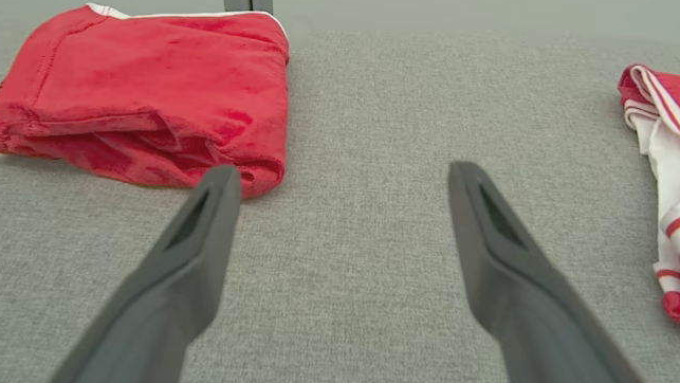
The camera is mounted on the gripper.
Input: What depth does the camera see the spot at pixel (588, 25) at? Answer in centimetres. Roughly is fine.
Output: Somewhere near 75 centimetres.
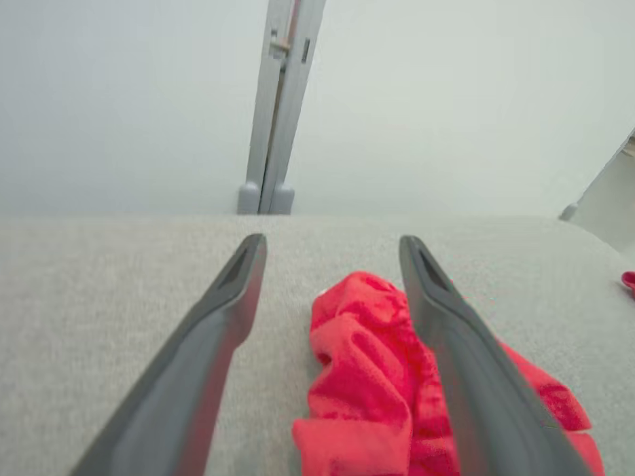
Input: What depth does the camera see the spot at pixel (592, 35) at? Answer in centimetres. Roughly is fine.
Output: Somewhere near 64 centimetres.
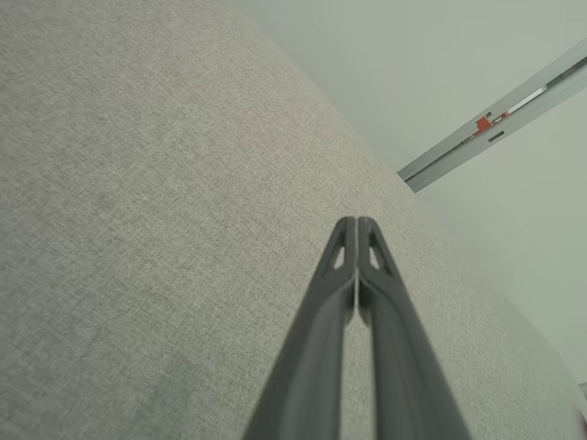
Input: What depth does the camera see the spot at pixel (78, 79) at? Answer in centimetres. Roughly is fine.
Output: Somewhere near 20 centimetres.
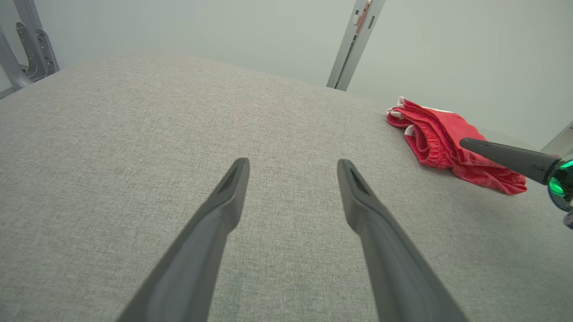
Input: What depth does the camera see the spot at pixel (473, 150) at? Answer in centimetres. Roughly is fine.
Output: Somewhere near 24 centimetres.
